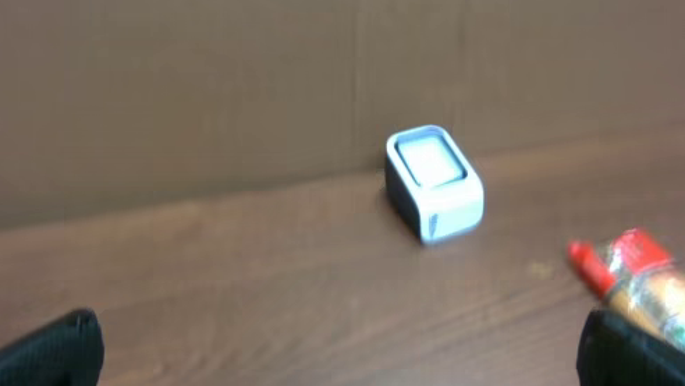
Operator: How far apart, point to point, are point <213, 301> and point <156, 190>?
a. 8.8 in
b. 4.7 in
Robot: a
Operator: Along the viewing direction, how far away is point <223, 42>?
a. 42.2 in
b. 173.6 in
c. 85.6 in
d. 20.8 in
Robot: d
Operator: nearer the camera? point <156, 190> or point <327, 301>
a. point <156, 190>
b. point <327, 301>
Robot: b
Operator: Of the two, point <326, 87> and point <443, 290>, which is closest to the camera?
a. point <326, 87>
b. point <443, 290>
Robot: b
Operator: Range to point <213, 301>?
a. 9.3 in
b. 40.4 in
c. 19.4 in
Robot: c
